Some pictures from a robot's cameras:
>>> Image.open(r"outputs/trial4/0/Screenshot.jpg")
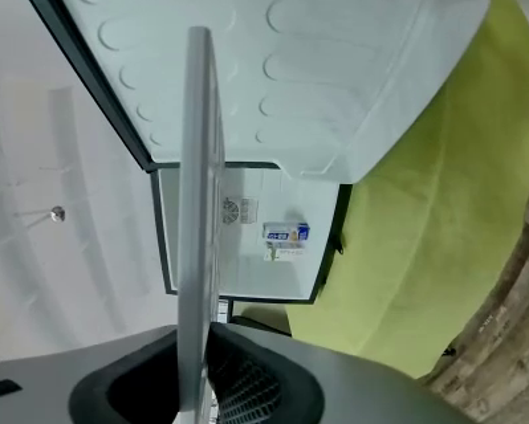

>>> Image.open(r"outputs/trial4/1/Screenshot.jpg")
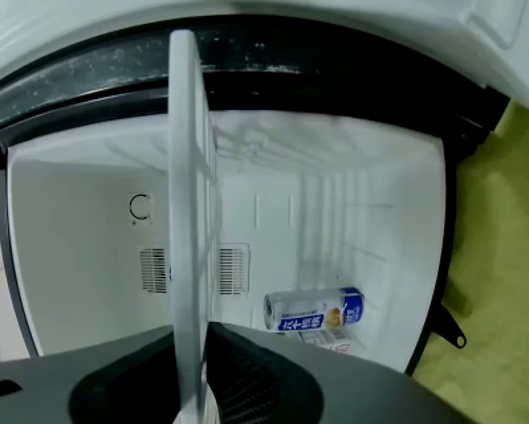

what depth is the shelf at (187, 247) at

Around 6.9 cm

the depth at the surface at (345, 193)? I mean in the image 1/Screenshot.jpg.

Around 32.1 cm

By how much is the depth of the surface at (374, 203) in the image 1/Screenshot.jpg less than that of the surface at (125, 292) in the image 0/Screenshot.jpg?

271.9 cm

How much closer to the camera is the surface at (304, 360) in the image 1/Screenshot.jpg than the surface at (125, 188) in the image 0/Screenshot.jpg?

232.1 cm

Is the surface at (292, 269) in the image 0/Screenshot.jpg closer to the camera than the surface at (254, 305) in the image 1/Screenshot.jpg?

No

